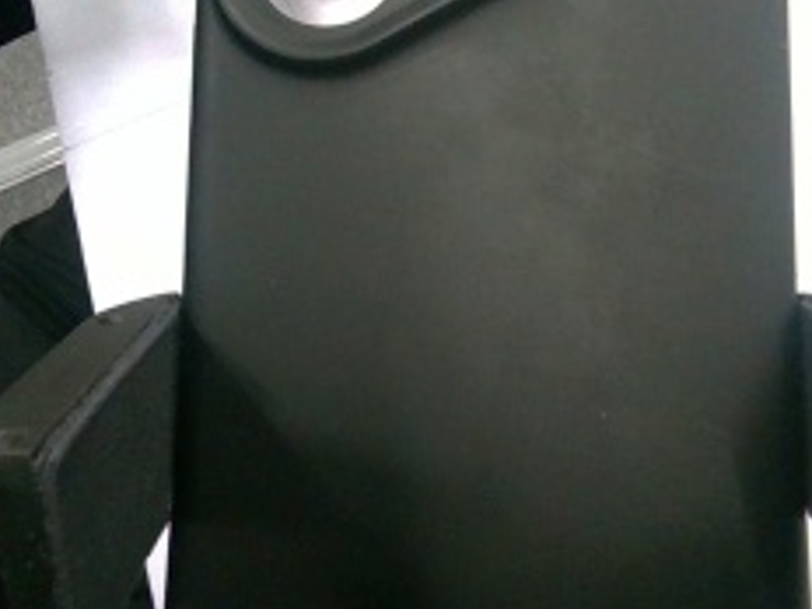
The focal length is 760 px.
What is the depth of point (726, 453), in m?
0.083
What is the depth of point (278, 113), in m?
0.083
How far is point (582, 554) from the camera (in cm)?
8.1
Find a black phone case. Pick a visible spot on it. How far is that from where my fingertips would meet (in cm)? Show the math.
Where the fingertips would meet: pixel (472, 344), depth ≈ 11.2 cm
Black phone case: pixel (491, 456), depth ≈ 8.1 cm
Ahead = object depth - fingertip depth = 8.1 - 11.2 = -3.1 cm
Right of the fingertips ≈ 0.0 cm
Down from the fingertips ≈ 1.0 cm
Distance = √(ahead² + right² + down²) = √((-3.1)² + 0.0² + 1.0²) = 3.3 cm
